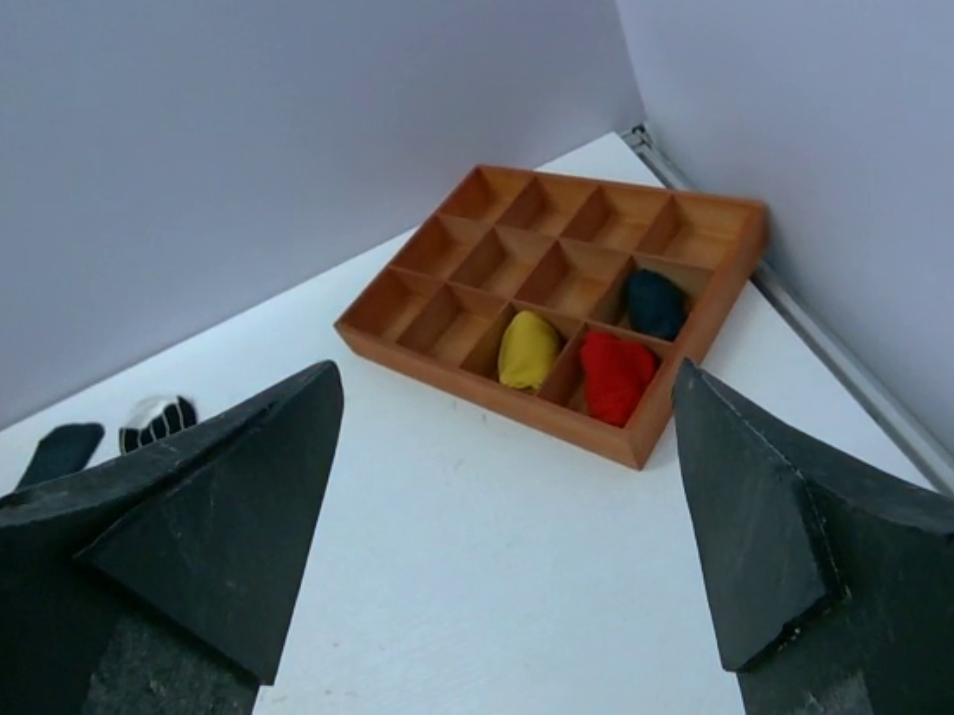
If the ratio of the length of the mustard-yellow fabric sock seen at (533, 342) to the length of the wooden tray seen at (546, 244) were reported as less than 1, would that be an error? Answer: No.
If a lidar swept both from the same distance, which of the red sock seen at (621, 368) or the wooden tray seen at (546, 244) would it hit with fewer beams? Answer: The red sock.
